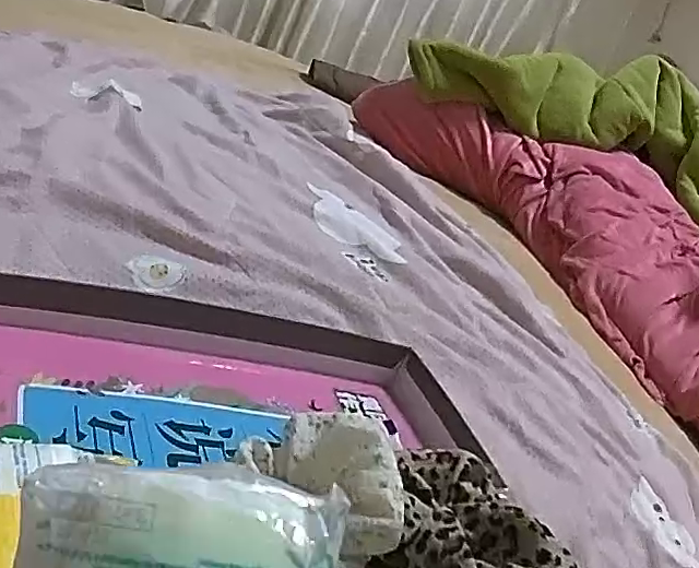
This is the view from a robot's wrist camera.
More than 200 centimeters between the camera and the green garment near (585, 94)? No.
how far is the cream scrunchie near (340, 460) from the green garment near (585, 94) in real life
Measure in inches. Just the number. 41.6
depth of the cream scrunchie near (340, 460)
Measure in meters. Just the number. 0.233
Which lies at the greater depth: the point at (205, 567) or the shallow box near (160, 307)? shallow box near (160, 307)
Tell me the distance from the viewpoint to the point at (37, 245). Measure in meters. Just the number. 0.384
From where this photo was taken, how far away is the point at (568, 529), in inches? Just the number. 15.3
